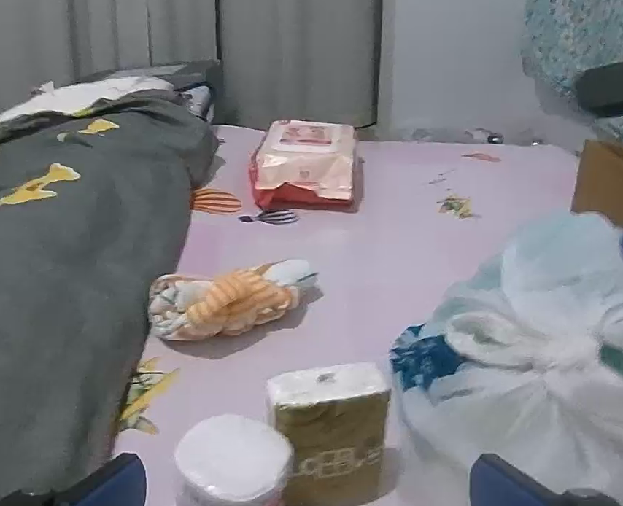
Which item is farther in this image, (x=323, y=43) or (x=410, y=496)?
(x=323, y=43)

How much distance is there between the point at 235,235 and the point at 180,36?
2125mm

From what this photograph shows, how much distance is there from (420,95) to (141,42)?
127.1 cm

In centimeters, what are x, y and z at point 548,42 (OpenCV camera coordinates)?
(89.4, -83.1, 184.7)

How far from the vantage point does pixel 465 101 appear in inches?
87.66

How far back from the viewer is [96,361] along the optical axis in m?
0.30

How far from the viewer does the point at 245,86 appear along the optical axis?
244.5cm

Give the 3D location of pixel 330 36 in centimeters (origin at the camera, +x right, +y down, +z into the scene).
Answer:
(8.7, -97.9, 232.3)

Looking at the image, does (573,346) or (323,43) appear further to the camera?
(323,43)

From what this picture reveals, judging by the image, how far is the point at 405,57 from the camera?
2192 millimetres

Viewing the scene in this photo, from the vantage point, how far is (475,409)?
0.803ft

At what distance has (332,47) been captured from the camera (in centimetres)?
234.5

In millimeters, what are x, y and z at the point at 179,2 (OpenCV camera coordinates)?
(-586, -1155, 2254)

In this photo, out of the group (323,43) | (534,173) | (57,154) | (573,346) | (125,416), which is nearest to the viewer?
(573,346)

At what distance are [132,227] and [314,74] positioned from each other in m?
2.14

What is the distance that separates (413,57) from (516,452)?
219.6 cm

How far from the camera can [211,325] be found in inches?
13.75

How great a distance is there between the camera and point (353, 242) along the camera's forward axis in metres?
0.51

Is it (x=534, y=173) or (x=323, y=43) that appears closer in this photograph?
(x=534, y=173)

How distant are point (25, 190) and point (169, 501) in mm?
307

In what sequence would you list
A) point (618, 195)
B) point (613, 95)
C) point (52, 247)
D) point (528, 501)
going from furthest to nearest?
point (618, 195)
point (52, 247)
point (613, 95)
point (528, 501)

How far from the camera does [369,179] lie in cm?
65.9

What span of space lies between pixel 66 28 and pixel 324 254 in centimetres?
240.4
